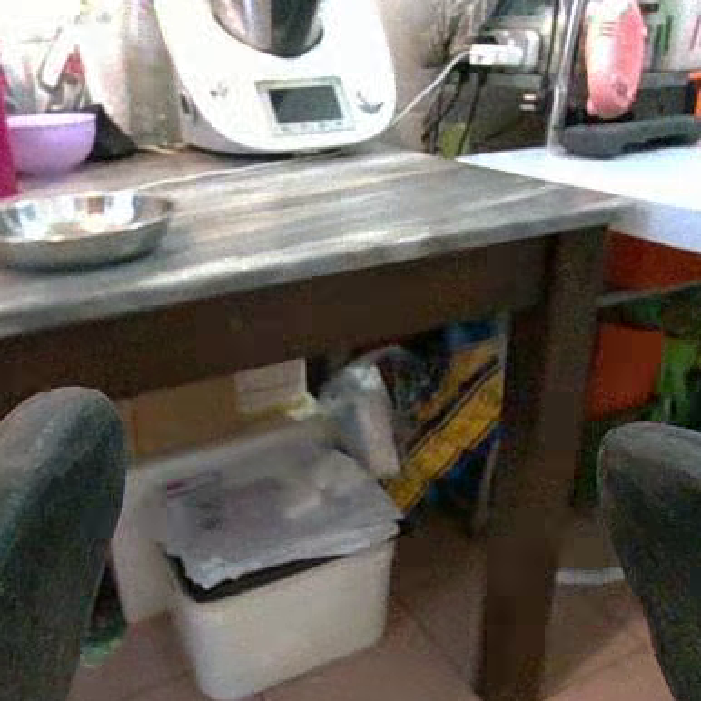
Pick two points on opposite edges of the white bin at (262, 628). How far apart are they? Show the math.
True span ≈ 29.4 cm
Endpoints: (185, 642), (385, 608)
Apparent span = sqrt((385 - 185)^2 + (642 - 608)^2) = 203 px
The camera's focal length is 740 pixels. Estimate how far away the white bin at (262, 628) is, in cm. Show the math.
Depth = focal length * true span / apparent span = 740 * 29.4 / 203 = 107.2 cm
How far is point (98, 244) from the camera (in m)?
0.515
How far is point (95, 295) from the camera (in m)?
0.492
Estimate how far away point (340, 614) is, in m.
1.048
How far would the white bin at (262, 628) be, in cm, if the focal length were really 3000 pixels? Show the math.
Depth = focal length * true span / apparent span = 3000 * 29.4 / 203 = 434.5 cm
